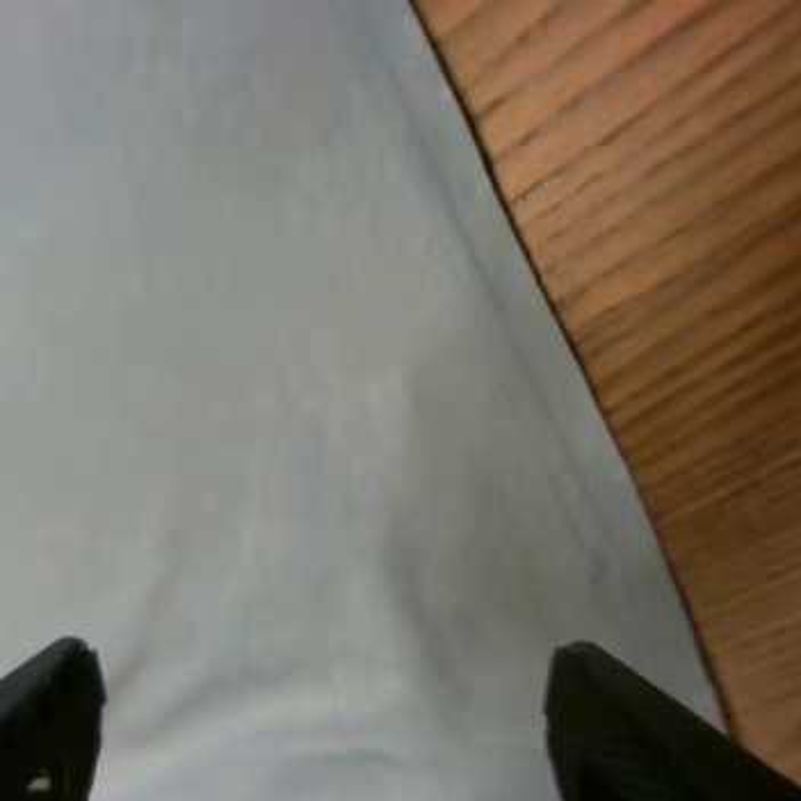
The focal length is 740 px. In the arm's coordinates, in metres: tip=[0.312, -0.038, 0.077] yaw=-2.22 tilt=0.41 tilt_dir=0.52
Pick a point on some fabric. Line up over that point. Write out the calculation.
Fabric: at (87, 363)
Where the gripper would land: (465, 464)
Gap right in the picture ≈ -0.109 m
Gap up in the picture ≈ 0.014 m
Picture right, in the arm's axes = (cos(yaw), sin(yaw)) = (cos(-2.22), sin(-2.22)) = (-0.605, -0.797)
Picture up, in the arm's axes = (-sin(yaw), cos(yaw)) = (0.797, -0.605)
Move = gap right × picture right + gap up × picture up = -0.109 × (-0.605, -0.797) + 0.014 × (0.797, -0.605) = (0.077, 0.078) m
Goal = tip + move = (0.312, -0.038) + (0.077, 0.078) = (0.389, 0.040) m
Length of the move = √(0.077² + 0.078²) = 0.110 m
Already lined up (within 0.02 m)? 0.110 ≥ 0.02, so no
